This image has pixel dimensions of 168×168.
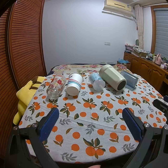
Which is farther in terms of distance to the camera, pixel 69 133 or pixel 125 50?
pixel 125 50

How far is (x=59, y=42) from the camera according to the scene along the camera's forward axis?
189.6cm

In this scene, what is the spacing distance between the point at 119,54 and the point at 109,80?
7.436ft

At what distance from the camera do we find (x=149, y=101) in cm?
27.1

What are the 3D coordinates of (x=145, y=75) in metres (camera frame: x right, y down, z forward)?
(1.317, -0.185, 1.319)

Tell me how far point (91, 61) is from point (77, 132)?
7.338ft

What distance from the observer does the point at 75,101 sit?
11.58 inches

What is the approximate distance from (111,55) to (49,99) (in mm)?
2318

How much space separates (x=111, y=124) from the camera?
0.204 meters

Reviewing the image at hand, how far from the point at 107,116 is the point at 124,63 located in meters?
2.005

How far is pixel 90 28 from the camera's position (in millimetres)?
1738

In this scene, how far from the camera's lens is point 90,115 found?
0.238 meters

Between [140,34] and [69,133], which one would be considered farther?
[140,34]

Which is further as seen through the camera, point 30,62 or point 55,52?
point 55,52

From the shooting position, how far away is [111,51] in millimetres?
2122

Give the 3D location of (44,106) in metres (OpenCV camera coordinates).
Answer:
(-0.152, 0.084, 0.265)

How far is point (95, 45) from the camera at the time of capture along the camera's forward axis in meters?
2.024
